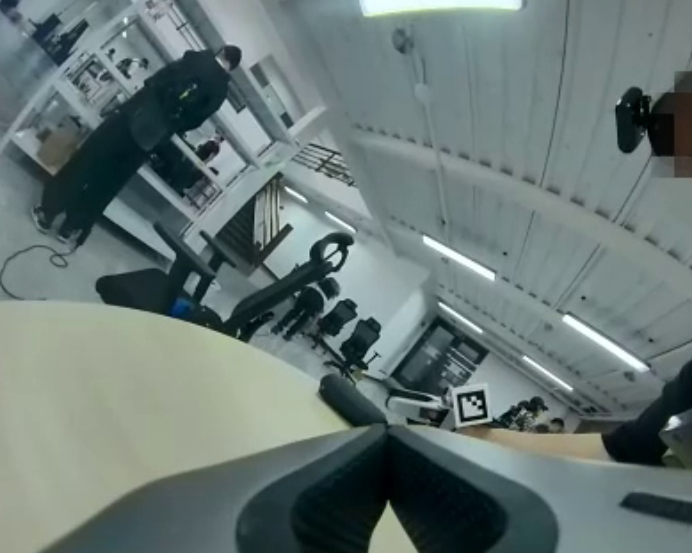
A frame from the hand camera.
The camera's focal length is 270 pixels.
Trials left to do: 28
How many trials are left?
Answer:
28 trials
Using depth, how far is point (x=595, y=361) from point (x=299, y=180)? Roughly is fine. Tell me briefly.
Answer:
They're about 7.1 metres apart.
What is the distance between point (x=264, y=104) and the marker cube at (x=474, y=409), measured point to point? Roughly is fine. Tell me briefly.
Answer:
That's roughly 2.9 metres.
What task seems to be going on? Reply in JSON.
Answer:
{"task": "unclear; the gripper is held near a round table with nothing visibly grasped"}
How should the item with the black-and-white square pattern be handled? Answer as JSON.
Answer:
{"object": "white item with black-and-white marker", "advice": "hold it by the edges and keep the printed pattern clean and uncovered"}
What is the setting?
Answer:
A large indoor workspace or lab
